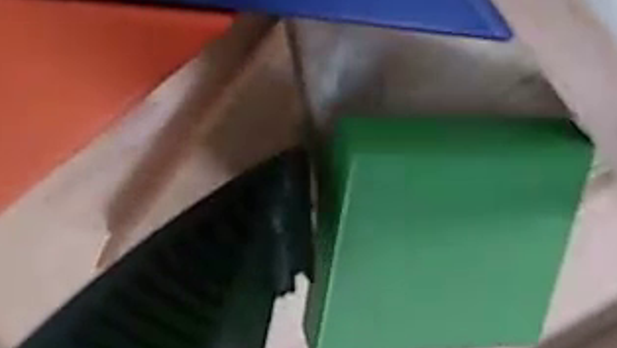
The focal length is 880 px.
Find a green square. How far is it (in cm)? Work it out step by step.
Location: (445, 234)
Edges: (315, 237), (568, 237)
Apparent size = 568 - 315 = 253 px
Actual size ≈ 3.6 cm
Depth = focal length × actual size / apparent size = 880 × 3.6 / 253 = 12.5 cm
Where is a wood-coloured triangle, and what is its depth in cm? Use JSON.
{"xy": [228, 124], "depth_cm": 12.8}
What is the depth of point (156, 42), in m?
0.115
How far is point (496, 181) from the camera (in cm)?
12.2
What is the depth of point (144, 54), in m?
0.116
